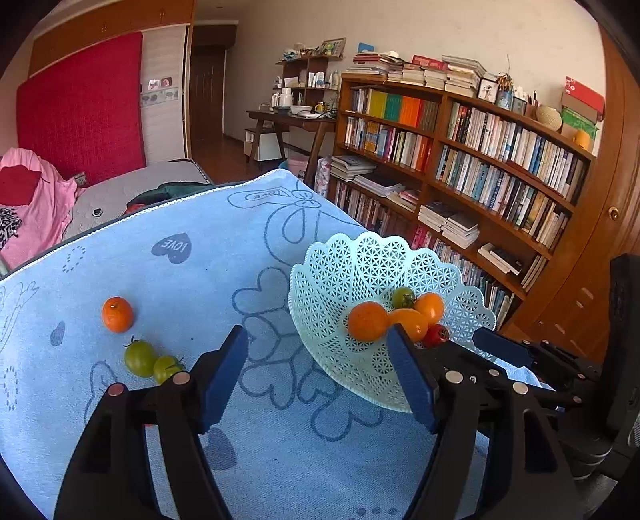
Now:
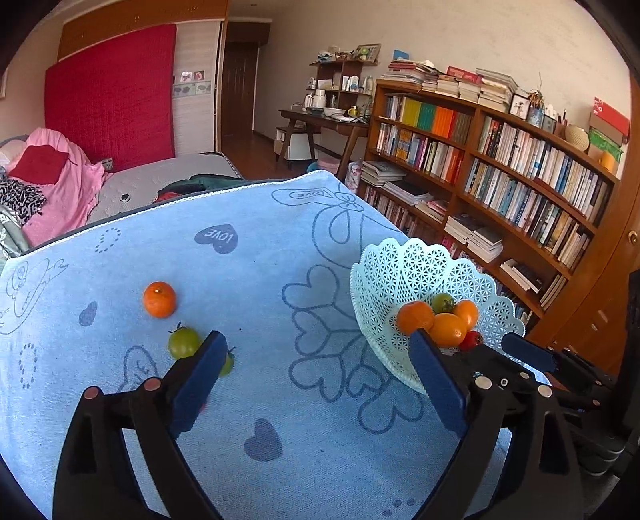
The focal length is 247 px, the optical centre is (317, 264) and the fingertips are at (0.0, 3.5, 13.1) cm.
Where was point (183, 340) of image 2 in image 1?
[137, 353]
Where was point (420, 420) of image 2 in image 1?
[380, 425]
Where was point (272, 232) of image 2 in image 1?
[225, 237]
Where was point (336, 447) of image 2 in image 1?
[290, 456]
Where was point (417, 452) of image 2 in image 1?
[379, 458]
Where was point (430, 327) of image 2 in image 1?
[386, 325]
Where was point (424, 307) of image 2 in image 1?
[376, 305]
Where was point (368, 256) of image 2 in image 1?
[314, 255]
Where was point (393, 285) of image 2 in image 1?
[347, 283]
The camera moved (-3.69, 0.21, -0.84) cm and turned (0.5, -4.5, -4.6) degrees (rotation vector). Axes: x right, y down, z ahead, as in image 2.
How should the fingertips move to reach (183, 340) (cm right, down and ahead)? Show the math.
In image 1: (137, 353)
Lens distortion: too large to triangulate
Depth: about 18.7 cm
Right of the camera: about -11.8 cm
Down from the camera: about 6.7 cm
From the fingertips = (right, down, depth) - fingertips = (-11.8, 6.7, 18.7) - (0.0, 3.5, 13.1) = (-11.8, 3.2, 5.6) cm
Would the fingertips close on that exact spot? no
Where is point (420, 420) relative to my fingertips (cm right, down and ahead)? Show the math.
In image 1: (380, 425)
Lens distortion: too large to triangulate
Depth: about 17.6 cm
Right of the camera: about 9.3 cm
Down from the camera: about 14.2 cm
From the fingertips = (right, down, depth) - fingertips = (9.3, 14.2, 17.6) - (0.0, 3.5, 13.1) = (9.3, 10.7, 4.5) cm
Would the fingertips close on that exact spot? no
